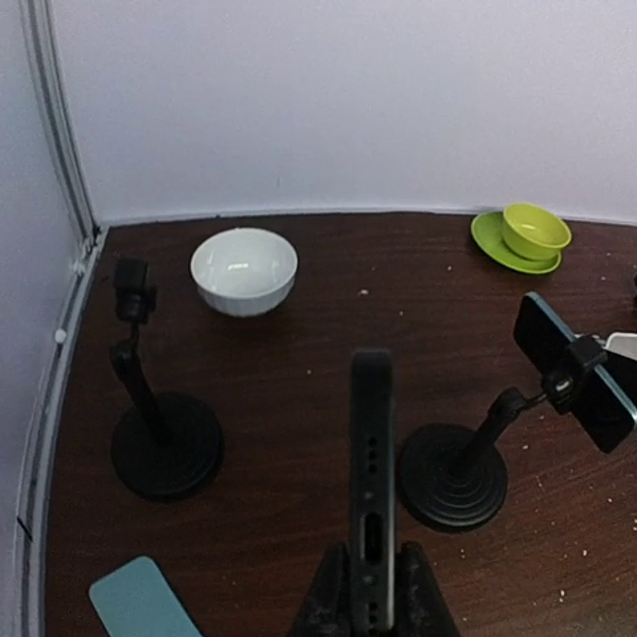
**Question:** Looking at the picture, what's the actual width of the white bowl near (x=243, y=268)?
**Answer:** About 0.117 metres

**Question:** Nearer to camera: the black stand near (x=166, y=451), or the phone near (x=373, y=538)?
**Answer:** The phone

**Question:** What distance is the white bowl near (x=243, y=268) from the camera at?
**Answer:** About 0.516 metres

